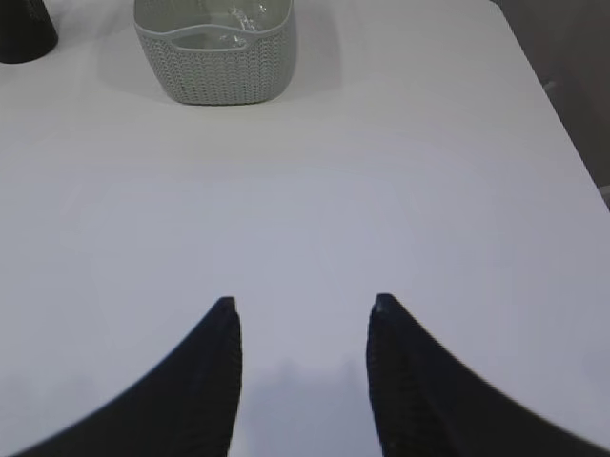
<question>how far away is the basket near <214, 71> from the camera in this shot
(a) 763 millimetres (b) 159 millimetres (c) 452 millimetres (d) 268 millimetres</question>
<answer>c</answer>
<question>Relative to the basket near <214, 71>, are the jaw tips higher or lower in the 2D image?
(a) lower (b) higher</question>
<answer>a</answer>
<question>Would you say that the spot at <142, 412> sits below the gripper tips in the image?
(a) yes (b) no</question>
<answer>a</answer>
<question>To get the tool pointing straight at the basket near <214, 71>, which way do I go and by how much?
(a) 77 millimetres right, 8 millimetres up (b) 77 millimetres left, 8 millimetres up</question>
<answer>b</answer>
